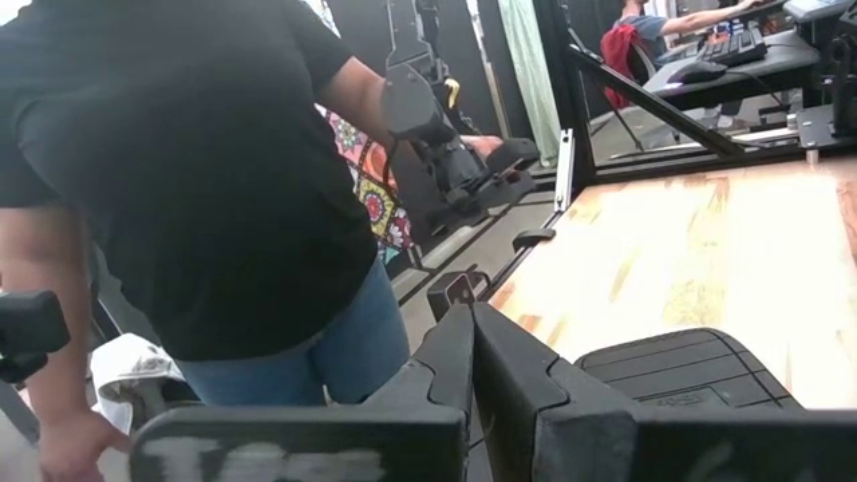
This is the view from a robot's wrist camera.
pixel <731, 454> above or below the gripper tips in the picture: below
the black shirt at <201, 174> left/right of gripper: left
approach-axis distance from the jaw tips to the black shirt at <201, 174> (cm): 35.7
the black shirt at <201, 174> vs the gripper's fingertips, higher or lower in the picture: higher
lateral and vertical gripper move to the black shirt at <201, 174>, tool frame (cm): left by 25.3, then down by 3.7
